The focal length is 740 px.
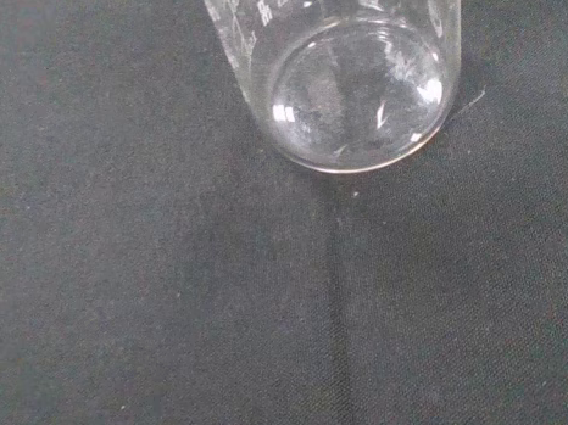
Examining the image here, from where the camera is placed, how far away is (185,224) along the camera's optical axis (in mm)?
219

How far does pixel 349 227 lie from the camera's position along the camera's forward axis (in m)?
0.207

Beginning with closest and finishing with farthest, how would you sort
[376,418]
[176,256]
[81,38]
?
[376,418], [176,256], [81,38]

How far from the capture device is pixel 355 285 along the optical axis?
198mm

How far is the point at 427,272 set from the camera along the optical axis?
0.643 feet

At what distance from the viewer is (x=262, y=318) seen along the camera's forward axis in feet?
0.653

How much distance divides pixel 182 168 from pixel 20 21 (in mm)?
101

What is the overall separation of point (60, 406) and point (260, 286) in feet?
0.199

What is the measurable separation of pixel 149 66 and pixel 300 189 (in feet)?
0.249

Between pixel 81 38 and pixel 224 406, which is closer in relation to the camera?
pixel 224 406

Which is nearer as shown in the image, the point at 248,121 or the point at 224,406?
the point at 224,406

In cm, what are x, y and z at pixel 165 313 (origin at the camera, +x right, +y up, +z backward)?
(-3.3, -2.8, -20.6)

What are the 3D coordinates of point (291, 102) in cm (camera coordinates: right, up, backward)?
(0.2, 2.9, -19.5)

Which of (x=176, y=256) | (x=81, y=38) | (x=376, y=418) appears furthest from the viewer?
(x=81, y=38)

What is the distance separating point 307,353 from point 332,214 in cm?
4.1

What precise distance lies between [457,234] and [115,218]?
0.101m

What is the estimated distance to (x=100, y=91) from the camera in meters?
0.252

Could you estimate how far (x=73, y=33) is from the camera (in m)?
0.269

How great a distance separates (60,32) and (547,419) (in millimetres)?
206

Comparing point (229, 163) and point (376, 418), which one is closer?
point (376, 418)

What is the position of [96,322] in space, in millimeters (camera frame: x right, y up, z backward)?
(-52, -31, -209)

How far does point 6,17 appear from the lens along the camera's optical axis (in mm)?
281

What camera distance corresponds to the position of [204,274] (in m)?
0.209
